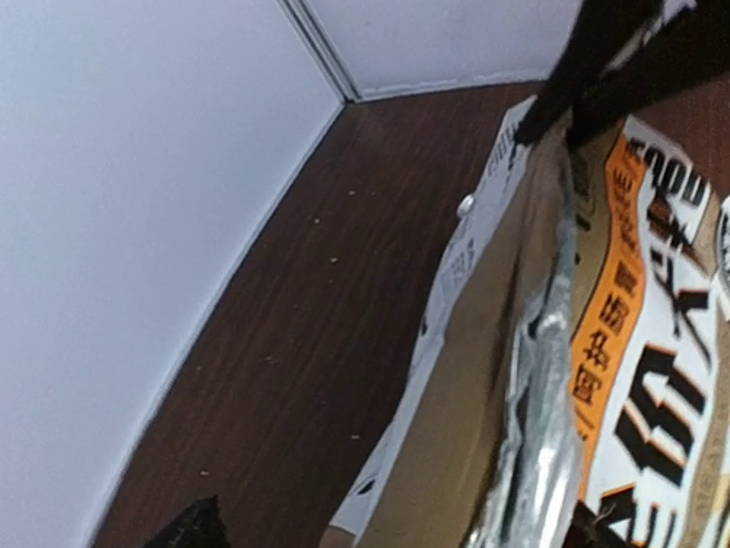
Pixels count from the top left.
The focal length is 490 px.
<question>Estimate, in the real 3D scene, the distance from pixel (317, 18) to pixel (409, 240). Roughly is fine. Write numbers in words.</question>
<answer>forty-six centimetres</answer>
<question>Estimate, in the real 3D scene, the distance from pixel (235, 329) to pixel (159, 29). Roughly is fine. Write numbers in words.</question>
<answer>forty-one centimetres</answer>
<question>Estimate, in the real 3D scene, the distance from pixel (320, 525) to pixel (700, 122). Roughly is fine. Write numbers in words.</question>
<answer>fifty-six centimetres</answer>
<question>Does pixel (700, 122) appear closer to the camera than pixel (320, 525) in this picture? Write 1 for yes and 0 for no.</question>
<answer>0</answer>
